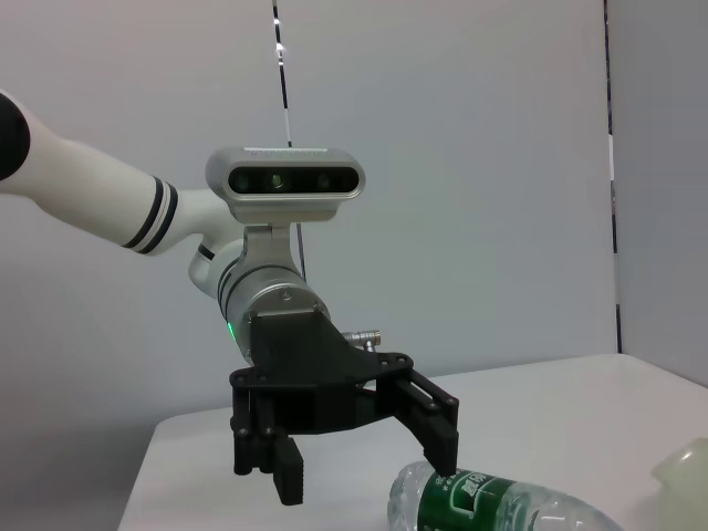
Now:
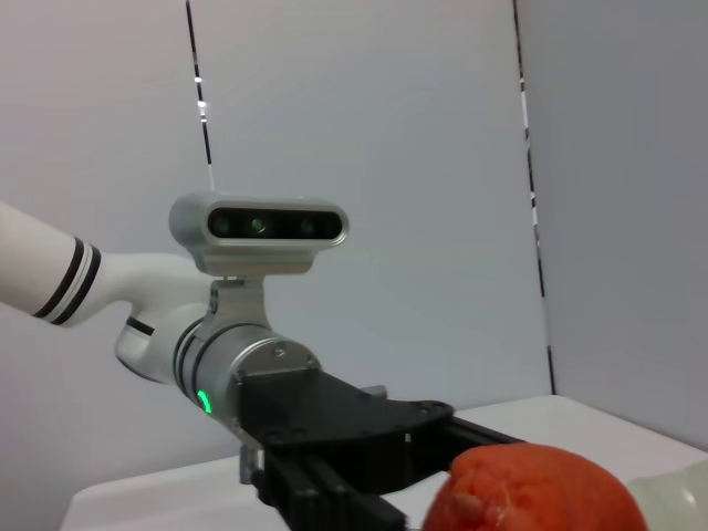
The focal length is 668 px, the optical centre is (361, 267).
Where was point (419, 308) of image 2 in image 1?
[486, 259]
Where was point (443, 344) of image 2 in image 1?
[507, 297]
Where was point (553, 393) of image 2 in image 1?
[619, 351]
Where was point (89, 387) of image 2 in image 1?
[166, 319]
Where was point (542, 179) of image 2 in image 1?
[623, 132]
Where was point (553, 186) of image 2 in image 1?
[635, 140]
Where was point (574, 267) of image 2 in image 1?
[650, 225]
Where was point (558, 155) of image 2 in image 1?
[642, 108]
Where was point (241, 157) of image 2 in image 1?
[316, 102]
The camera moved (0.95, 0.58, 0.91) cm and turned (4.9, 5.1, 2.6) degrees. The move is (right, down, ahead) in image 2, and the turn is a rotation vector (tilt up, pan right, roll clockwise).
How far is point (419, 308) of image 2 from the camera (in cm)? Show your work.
In image 1: (486, 259)
Lens distortion: small
Corrected for the turn = (486, 259) rotated by (-4.9, -5.1, -2.6) degrees = (426, 312)
Disparity in x = 426 - 419 = 7 px, too small to triangulate
Depth ~ 85.0 cm
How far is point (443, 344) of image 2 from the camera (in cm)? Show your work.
In image 1: (507, 297)
Lens distortion: small
Corrected for the turn = (507, 297) rotated by (-4.9, -5.1, -2.6) degrees = (449, 348)
Disparity in x = 449 - 443 = 6 px, too small to triangulate
Depth ~ 85.9 cm
